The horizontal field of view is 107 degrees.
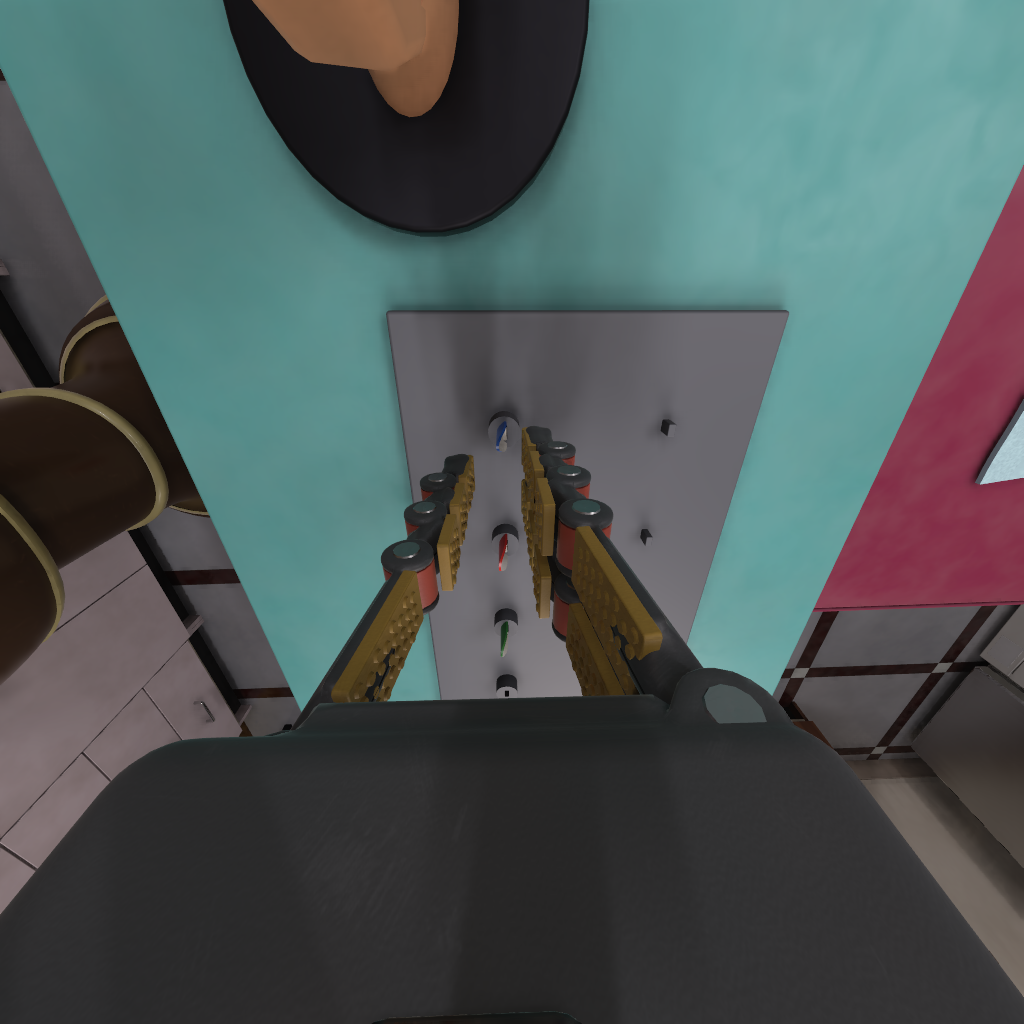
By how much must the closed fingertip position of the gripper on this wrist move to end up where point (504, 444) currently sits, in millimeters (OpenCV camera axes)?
(2, -27, 40)

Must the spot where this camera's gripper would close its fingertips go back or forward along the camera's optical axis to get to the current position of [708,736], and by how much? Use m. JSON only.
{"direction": "back", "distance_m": 0.122}

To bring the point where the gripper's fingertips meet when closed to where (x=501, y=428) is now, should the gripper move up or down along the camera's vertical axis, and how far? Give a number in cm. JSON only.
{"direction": "up", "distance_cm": 3.4}

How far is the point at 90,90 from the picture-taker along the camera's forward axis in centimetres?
15.8

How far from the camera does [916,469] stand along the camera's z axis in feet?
1.197

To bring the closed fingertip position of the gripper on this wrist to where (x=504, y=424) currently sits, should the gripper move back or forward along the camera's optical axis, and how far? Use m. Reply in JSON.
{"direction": "forward", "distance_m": 0.035}

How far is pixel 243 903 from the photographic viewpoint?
3.3 centimetres

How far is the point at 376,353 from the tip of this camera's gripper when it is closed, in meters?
0.111

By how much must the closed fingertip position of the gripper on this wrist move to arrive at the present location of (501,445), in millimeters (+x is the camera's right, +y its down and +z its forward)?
(1, -25, 34)

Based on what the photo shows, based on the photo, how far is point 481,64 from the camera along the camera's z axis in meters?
0.145

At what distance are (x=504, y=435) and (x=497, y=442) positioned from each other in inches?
0.81

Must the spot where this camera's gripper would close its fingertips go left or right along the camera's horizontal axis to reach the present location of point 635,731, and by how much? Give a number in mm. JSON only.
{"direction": "right", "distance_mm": 22}

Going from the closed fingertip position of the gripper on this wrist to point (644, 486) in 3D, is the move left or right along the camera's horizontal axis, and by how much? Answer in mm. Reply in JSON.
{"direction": "right", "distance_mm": 91}

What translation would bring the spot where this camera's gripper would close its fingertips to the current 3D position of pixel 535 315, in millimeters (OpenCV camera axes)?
(18, -91, 26)

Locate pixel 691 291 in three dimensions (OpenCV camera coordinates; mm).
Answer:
(94, -115, 198)

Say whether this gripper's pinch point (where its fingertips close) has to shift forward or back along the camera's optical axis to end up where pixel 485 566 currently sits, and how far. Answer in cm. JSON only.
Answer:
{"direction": "forward", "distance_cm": 10.2}

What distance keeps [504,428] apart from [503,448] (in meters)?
0.010

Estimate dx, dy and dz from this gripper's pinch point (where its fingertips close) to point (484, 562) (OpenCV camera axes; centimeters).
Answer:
(-1.3, 4.6, 10.0)

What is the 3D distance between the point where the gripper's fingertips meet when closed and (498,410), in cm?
6.9
